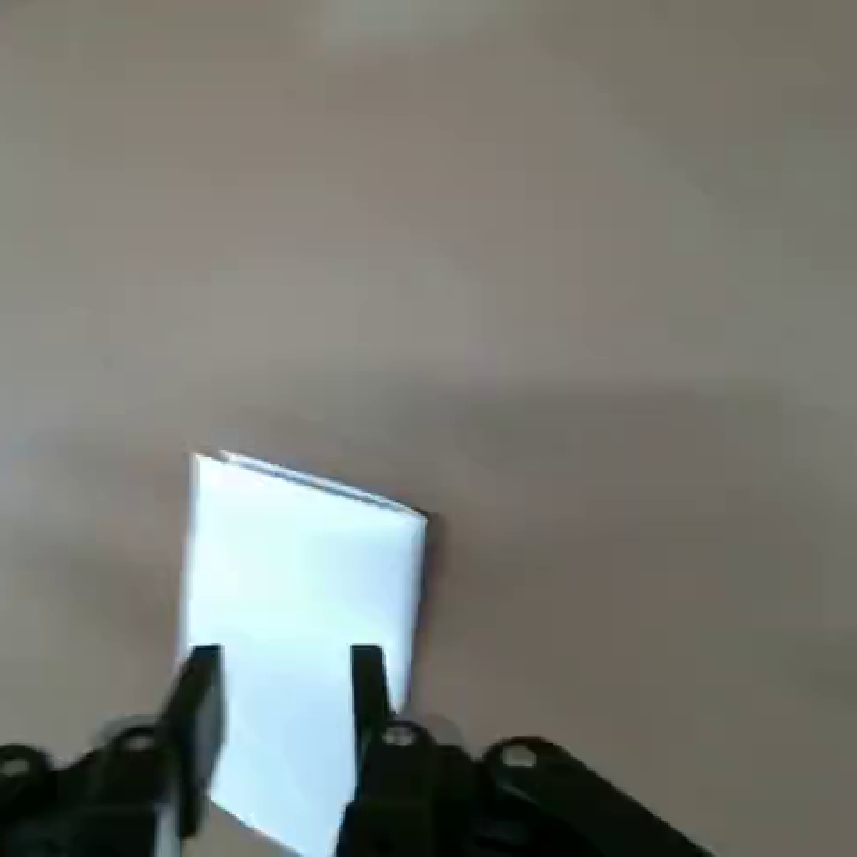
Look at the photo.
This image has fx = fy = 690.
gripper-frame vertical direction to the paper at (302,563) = down
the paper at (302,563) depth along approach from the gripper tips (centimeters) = 23.3
